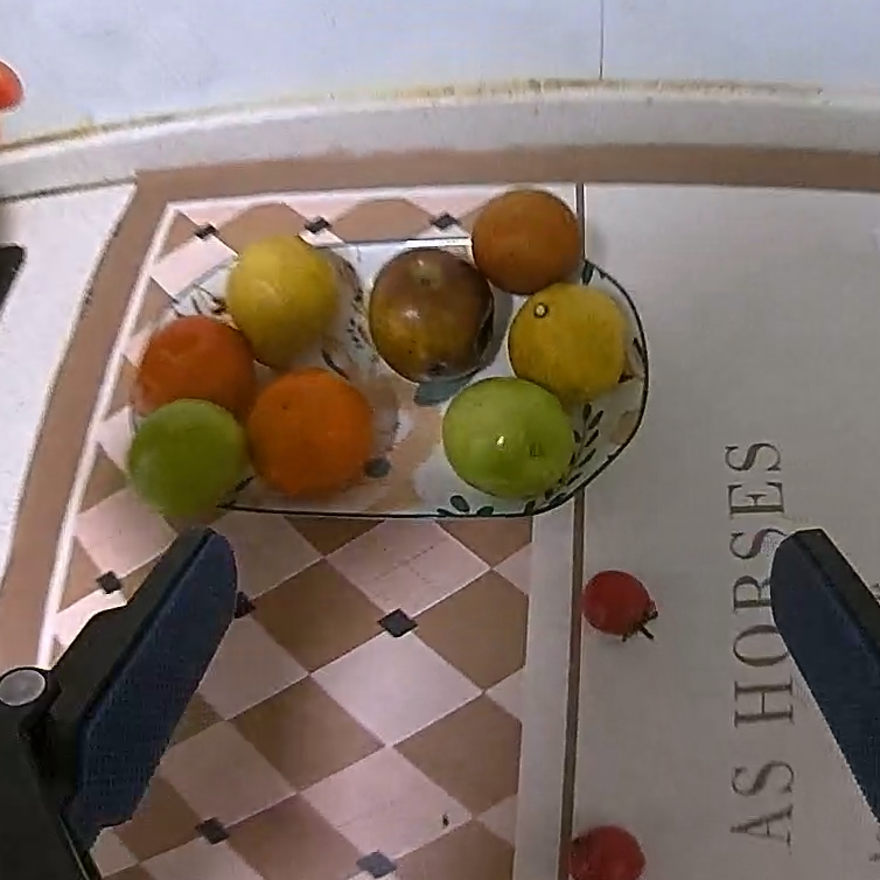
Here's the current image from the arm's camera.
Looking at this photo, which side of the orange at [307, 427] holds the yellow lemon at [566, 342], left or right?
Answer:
right
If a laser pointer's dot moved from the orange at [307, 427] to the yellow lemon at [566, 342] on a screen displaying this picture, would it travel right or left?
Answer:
right
